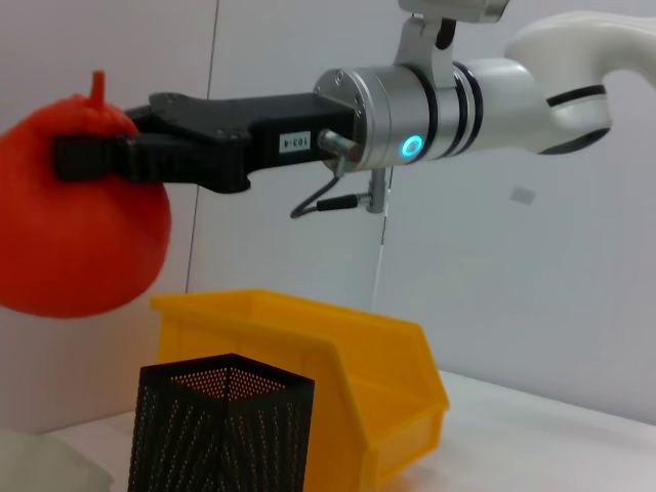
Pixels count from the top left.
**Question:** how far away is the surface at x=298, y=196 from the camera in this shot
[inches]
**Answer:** 30.2 inches

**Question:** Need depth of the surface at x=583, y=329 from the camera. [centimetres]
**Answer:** 81.9 centimetres

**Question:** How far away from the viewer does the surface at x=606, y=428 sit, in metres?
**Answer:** 0.724 metres

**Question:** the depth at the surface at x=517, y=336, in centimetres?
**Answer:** 86.1 centimetres

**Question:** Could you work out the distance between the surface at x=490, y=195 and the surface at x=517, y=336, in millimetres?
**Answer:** 200 millimetres

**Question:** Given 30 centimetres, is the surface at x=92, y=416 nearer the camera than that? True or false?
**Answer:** False

